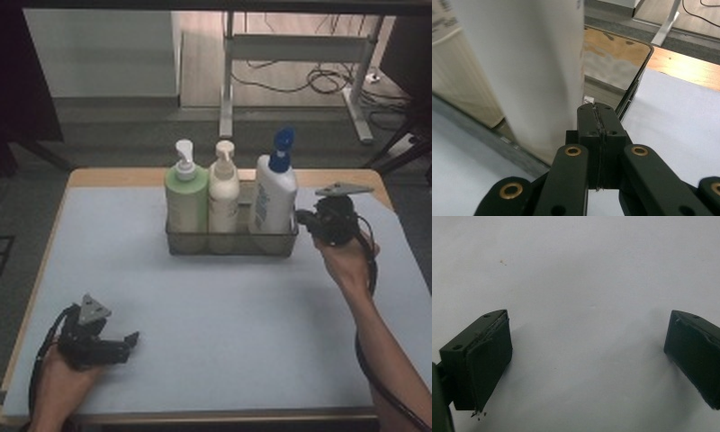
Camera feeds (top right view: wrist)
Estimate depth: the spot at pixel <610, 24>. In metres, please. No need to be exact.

1.45 metres

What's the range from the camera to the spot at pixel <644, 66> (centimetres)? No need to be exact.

17 centimetres

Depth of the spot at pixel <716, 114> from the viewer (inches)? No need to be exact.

9 inches

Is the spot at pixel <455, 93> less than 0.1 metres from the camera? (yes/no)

no

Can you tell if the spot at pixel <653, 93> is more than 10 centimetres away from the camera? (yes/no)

yes

